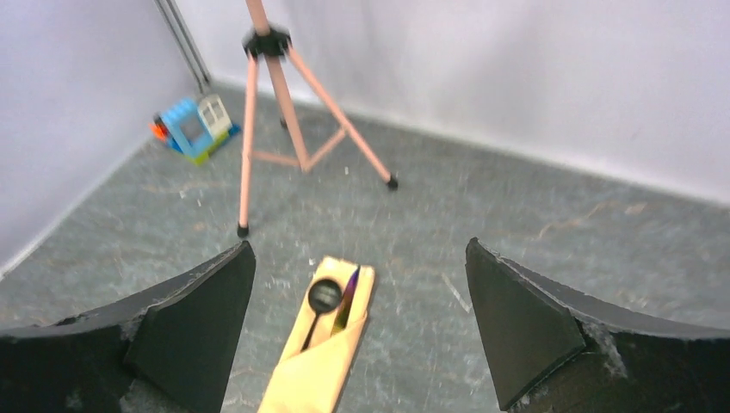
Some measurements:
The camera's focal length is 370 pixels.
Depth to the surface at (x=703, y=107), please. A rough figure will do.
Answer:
534 mm.
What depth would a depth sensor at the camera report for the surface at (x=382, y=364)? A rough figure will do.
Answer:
Maybe 504 mm.
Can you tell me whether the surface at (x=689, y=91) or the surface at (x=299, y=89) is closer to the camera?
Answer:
The surface at (x=689, y=91) is closer to the camera.
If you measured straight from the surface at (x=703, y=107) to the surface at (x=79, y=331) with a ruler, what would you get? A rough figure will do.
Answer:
They're about 736 mm apart.
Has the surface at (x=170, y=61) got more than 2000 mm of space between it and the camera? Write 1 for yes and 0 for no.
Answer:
0
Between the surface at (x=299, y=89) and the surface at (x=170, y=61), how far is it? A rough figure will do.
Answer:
Close to 334 mm.
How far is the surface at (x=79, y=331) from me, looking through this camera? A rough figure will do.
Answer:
62 mm, roughly.
